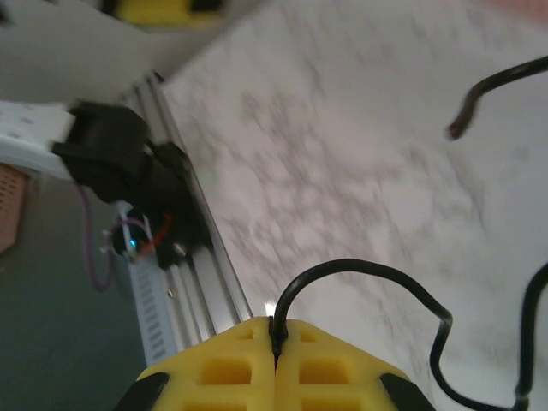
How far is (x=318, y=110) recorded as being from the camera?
1.324 feet

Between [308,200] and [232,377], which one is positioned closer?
[232,377]

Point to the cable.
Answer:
[368, 269]

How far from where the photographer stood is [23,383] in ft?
1.385

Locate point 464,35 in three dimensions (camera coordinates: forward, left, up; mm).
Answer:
(358, -204, 185)

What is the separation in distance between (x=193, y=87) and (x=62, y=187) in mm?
293

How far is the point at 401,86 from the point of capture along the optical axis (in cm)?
36.6

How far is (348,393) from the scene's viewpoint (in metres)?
0.059

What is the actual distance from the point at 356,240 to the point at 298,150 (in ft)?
0.438

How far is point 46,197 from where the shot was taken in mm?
604

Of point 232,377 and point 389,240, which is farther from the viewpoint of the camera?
point 389,240

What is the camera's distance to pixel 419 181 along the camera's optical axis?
309 millimetres

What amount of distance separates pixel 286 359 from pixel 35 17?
2.108 ft

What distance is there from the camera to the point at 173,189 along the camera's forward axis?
1.331ft

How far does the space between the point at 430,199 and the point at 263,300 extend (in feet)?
0.586

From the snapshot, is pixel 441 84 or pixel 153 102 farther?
pixel 153 102

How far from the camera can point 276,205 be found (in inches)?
14.54

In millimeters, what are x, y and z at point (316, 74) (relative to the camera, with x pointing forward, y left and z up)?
(433, -54, 171)
